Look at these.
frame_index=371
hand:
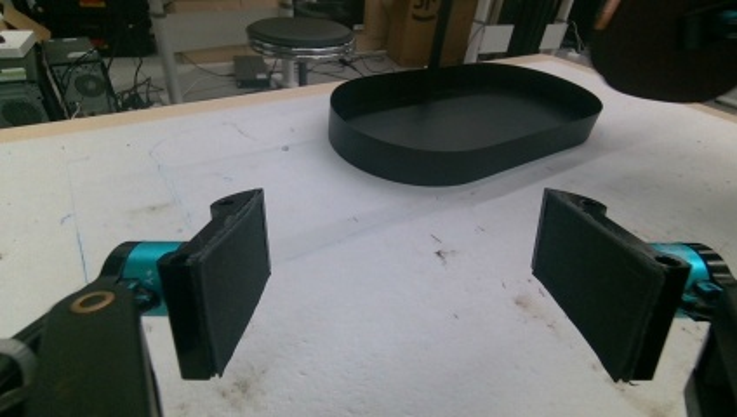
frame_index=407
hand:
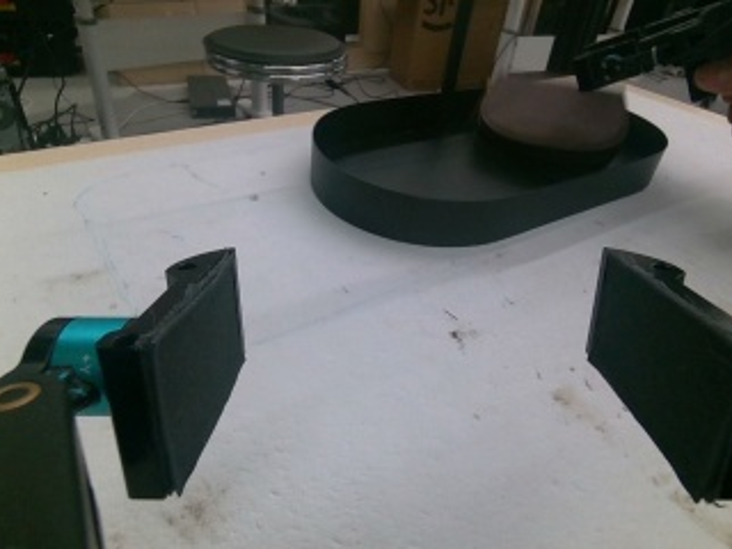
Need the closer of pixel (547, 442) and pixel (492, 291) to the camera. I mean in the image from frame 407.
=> It looks like pixel (547, 442) is nearer.
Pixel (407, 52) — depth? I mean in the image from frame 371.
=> Roughly 2.605m.
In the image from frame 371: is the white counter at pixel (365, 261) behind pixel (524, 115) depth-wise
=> No.
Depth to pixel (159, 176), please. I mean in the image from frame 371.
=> About 0.260m.
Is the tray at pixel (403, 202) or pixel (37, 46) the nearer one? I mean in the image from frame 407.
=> the tray at pixel (403, 202)
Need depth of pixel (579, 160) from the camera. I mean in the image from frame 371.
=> Roughly 0.338m from the viewpoint.
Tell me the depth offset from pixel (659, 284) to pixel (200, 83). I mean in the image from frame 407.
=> It's 2.114m deeper.
